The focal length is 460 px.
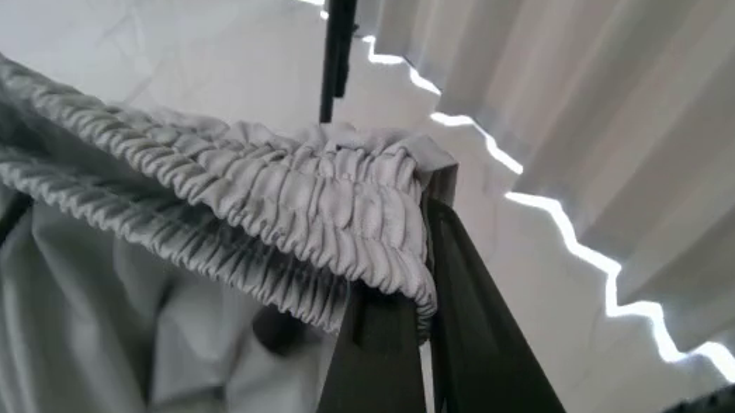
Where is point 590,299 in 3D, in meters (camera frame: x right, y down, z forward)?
(0.594, 0.248, 1.178)

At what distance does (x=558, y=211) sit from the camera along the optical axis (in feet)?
4.281

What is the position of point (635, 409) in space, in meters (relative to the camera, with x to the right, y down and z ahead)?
(0.620, 0.468, 1.006)

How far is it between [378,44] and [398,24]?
0.116 m

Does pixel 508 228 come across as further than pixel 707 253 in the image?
Yes

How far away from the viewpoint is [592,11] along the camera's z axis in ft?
3.407

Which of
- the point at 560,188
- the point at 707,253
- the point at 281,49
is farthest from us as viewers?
the point at 281,49

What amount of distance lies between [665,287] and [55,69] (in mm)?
1874

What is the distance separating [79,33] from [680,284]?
2008mm

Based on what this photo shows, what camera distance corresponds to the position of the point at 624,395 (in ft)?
3.361

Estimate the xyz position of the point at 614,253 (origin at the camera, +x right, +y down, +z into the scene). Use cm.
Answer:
(66.9, 12.7, 120.1)

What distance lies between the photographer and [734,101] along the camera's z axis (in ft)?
2.880

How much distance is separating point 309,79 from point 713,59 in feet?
3.775

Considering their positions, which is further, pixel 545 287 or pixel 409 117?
pixel 409 117

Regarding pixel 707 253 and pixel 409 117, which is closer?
pixel 707 253

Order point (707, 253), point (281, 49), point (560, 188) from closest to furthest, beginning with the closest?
point (707, 253) → point (560, 188) → point (281, 49)

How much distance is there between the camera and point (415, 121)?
4.989ft

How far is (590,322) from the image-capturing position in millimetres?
1134

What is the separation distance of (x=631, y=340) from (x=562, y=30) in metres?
0.795

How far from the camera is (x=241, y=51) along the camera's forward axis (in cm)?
165.6

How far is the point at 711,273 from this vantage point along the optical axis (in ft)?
3.289

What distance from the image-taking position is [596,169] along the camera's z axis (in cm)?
116.9

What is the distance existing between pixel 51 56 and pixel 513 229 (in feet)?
5.142
